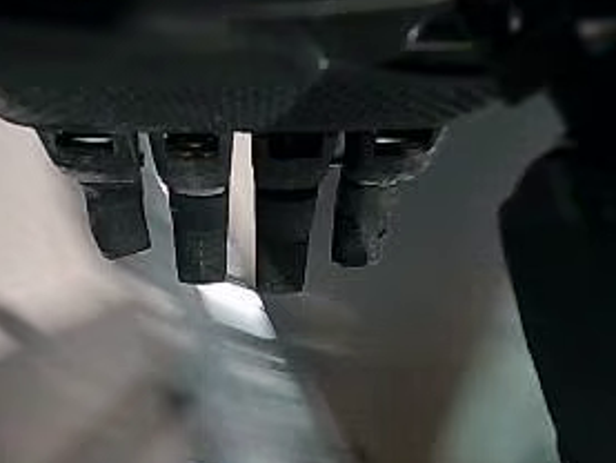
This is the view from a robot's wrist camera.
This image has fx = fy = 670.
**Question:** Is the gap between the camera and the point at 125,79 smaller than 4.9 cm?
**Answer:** Nope

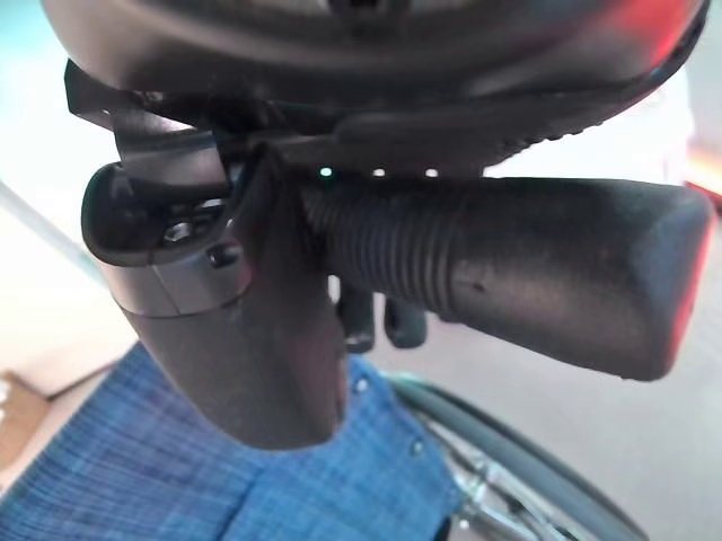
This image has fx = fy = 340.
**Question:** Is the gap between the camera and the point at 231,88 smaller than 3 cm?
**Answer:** Nope

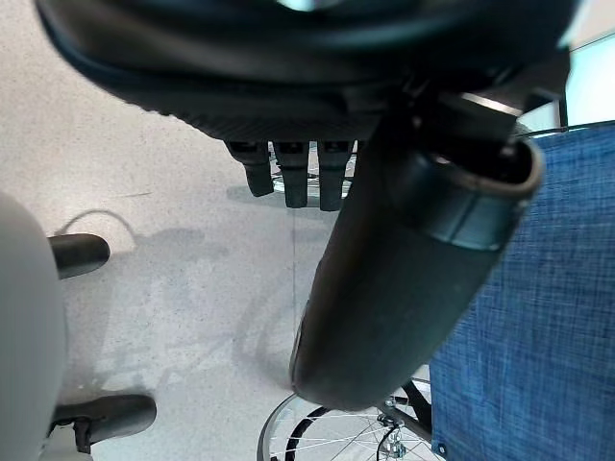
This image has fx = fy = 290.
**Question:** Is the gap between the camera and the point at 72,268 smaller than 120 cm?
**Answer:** Yep

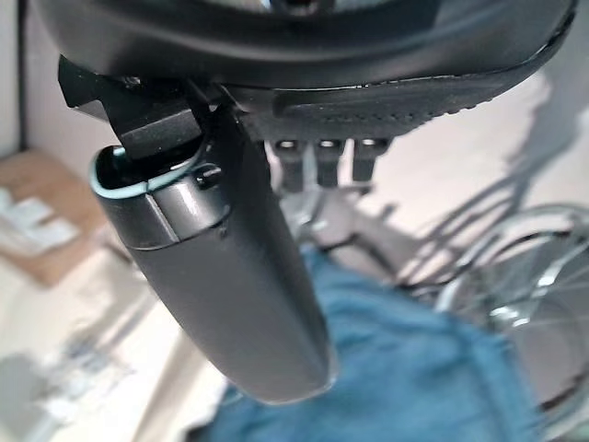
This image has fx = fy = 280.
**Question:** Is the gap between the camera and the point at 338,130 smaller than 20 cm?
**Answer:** Yep

